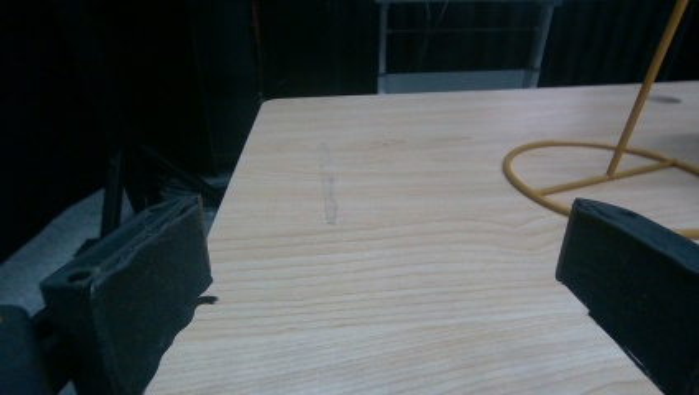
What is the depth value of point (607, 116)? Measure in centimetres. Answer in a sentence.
The distance from the camera to point (607, 116) is 43.9 cm.
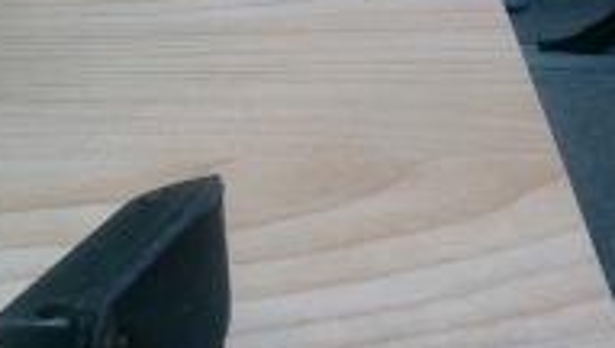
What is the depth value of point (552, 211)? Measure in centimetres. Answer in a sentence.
The distance from the camera to point (552, 211) is 17.1 cm.
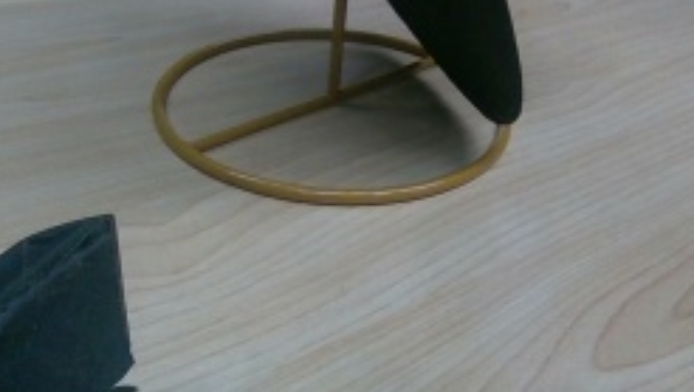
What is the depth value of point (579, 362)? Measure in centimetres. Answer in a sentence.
The distance from the camera to point (579, 362) is 17.0 cm.
